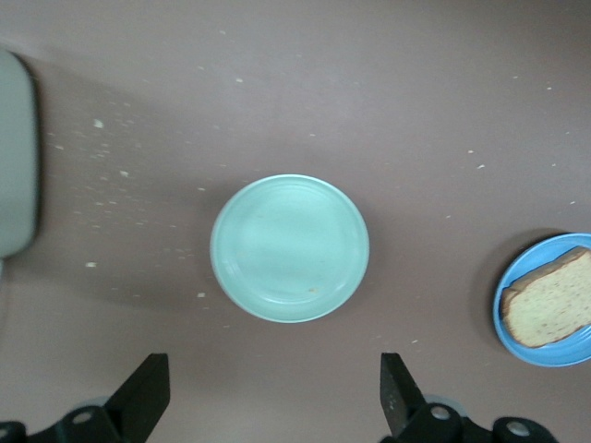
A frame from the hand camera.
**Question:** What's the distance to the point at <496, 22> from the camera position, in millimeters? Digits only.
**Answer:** 424

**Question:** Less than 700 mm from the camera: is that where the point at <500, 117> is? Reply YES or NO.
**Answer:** YES

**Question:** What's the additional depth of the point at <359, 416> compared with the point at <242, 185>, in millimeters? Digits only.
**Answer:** 91

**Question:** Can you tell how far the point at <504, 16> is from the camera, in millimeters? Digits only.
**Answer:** 422

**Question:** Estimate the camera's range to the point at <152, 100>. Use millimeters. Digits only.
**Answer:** 432

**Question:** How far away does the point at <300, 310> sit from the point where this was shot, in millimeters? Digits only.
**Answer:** 494

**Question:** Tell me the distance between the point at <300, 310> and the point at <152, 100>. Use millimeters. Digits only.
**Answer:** 330

